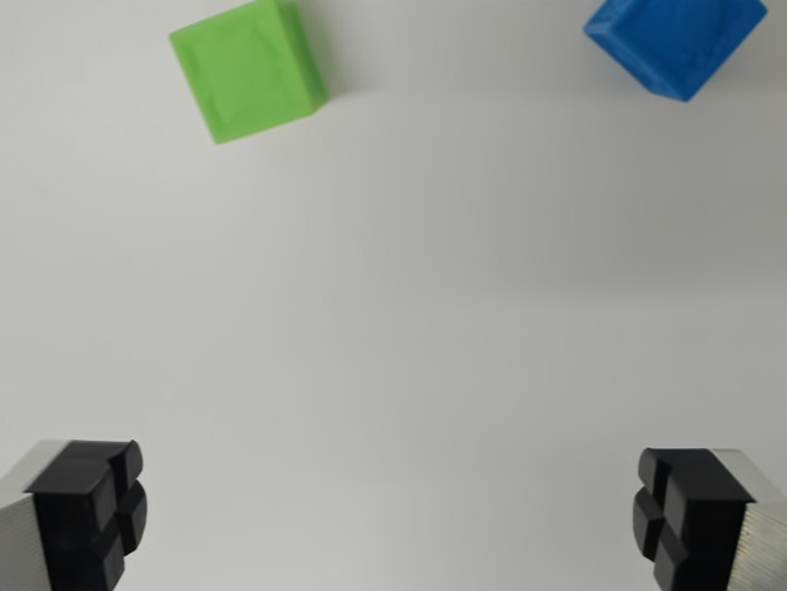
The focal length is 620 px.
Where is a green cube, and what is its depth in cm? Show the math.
Location: (247, 62)
Edges: (194, 90), (308, 48)
Apparent span = √((308 - 194)² + (90 - 48)²) = 121 px
Physical span ≈ 6.3 cm
Distance = focal length × physical span / apparent span = 620 × 6.3 / 121 = 32.3 cm
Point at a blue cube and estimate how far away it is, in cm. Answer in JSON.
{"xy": [673, 43], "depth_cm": 29.1}
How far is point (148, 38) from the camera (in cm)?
34.4
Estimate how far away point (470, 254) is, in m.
0.386
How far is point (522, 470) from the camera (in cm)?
44.7
